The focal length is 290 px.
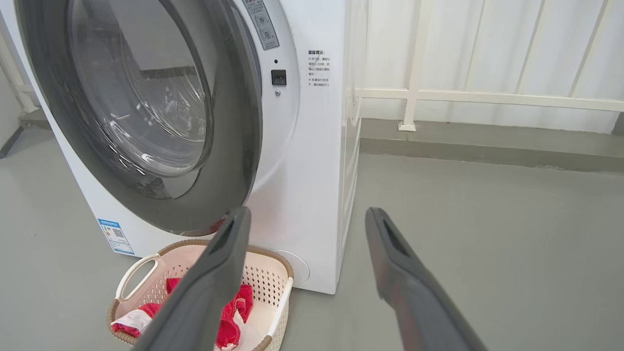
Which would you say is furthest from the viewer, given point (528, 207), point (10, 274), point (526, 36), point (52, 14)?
point (526, 36)

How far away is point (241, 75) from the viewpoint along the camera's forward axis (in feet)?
0.981

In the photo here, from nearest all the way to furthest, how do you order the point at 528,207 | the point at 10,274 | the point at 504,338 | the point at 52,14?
the point at 52,14
the point at 504,338
the point at 10,274
the point at 528,207

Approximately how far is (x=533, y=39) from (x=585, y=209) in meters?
0.591

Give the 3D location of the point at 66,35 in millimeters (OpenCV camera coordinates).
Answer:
(-386, -221, 421)

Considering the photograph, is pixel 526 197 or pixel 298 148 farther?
pixel 526 197

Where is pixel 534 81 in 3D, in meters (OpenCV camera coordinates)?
(0.831, -0.350, 1.103)

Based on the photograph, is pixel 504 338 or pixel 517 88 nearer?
pixel 504 338

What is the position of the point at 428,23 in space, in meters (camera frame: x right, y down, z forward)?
(0.423, -0.558, 1.065)

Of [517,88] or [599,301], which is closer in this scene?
[599,301]

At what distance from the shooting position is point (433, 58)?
112.5 cm

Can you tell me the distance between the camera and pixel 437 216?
84.3cm

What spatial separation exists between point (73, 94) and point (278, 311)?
1.614ft

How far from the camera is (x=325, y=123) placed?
0.417 metres

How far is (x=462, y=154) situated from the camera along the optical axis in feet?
3.662

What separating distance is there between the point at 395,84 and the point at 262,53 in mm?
909

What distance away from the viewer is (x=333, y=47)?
365 millimetres

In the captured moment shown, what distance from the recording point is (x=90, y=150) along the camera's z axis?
504 mm

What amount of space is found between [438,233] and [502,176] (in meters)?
0.420

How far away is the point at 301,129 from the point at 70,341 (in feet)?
1.987

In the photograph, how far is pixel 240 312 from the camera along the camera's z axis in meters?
0.557

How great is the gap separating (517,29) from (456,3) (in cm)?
23.4

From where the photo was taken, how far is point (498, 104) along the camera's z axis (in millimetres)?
1211
